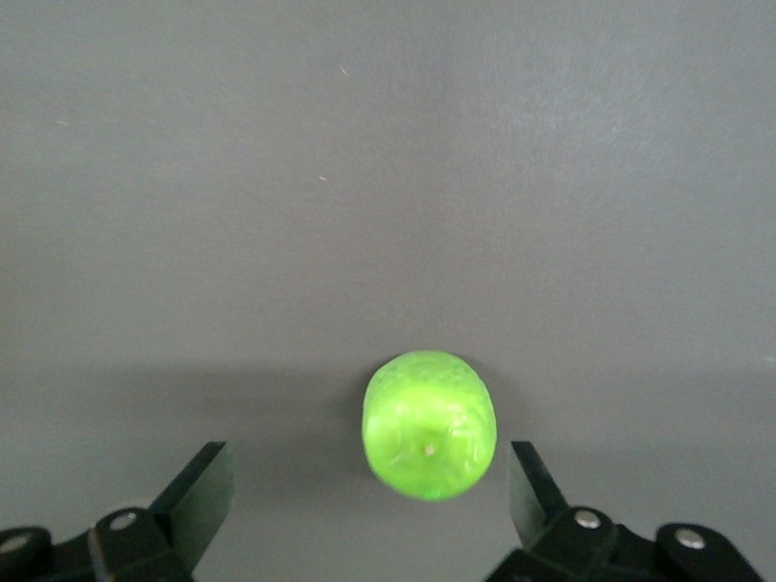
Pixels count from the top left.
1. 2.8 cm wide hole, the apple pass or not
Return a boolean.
false
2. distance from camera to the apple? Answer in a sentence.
It's 22.4 cm away.
